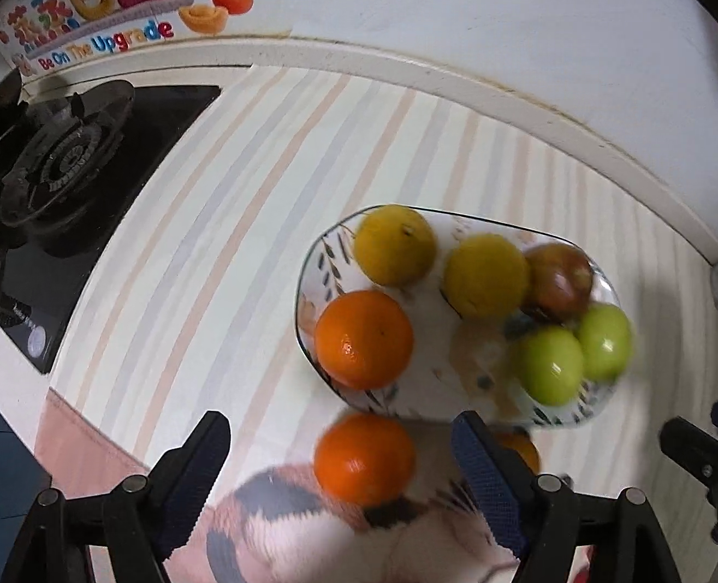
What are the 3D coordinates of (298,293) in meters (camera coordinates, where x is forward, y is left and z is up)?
(0.230, 0.041, -0.001)

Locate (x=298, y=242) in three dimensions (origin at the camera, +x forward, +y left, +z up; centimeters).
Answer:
(27.9, 5.0, 4.2)

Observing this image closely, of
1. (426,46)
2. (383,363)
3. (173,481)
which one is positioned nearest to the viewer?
(173,481)

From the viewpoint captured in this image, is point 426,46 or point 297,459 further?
point 426,46

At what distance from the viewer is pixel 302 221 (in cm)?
28.6

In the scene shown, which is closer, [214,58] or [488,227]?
[488,227]

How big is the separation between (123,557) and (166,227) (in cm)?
30.6

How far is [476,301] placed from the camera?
0.684 ft

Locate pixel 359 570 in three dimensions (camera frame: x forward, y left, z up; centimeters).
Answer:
(18.9, -0.4, -20.9)

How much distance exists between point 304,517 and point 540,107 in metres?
0.464

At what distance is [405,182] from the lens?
0.997 feet

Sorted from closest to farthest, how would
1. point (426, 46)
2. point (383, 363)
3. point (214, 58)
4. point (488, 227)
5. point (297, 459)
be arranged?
point (383, 363), point (297, 459), point (488, 227), point (426, 46), point (214, 58)

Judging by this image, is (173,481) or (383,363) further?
(383,363)

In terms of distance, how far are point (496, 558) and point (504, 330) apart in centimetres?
19.2

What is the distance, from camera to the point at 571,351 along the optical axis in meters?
0.194

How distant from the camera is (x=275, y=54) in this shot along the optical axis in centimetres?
35.5

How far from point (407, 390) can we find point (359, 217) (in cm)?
13.5

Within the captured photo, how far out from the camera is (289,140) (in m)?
0.321

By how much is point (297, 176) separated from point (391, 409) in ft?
0.733

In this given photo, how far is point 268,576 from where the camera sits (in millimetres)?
183

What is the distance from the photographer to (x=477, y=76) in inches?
12.28

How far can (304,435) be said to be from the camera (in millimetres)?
226

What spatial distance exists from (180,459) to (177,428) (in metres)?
0.185
